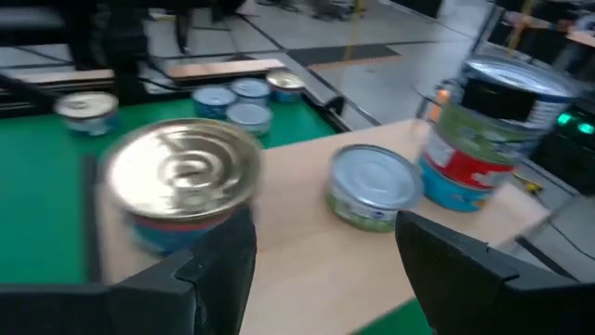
Horizontally, is the gripper on the left of the gold-topped tin at column 186, row 181?
no
Moving the single blue-silver tin at column 373, row 186 toward the gold-topped tin at column 186, row 181: is that a move to the left or to the right in this view?
left
How does the gold-topped tin at column 186, row 181 compare with the single blue-silver tin at column 373, row 186 in distance from the camera? Answer closer or farther.
closer
